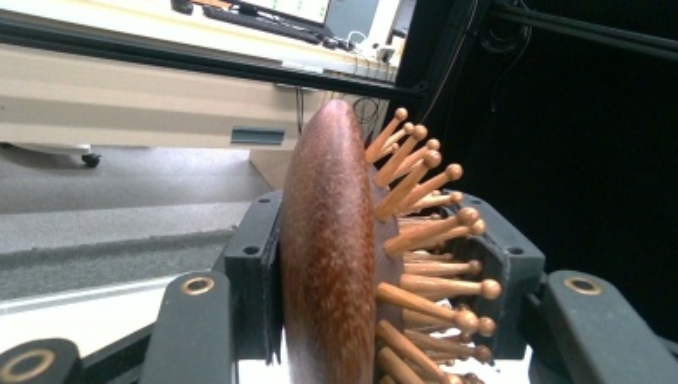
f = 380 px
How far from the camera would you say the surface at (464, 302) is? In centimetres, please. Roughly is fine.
9 cm
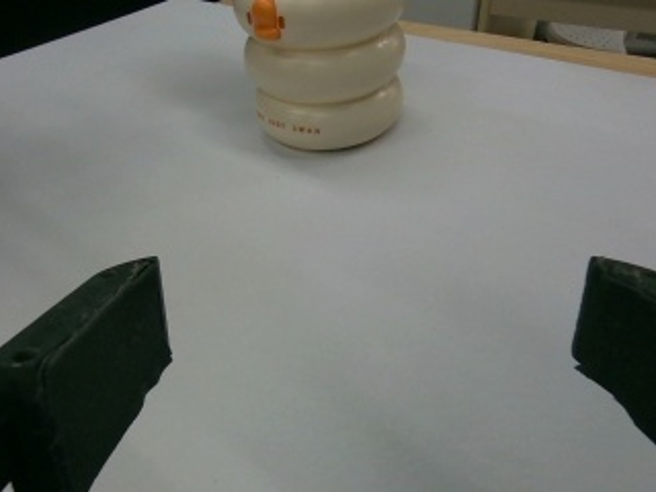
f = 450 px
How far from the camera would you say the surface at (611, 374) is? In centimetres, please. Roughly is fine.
8 cm
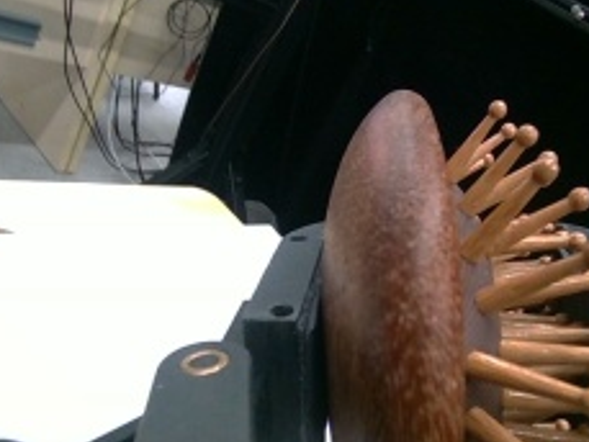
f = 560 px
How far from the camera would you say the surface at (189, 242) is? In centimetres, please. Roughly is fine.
51 cm
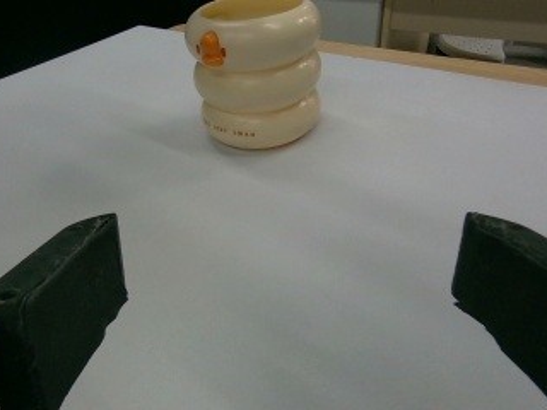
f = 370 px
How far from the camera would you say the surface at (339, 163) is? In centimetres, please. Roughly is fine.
28 cm
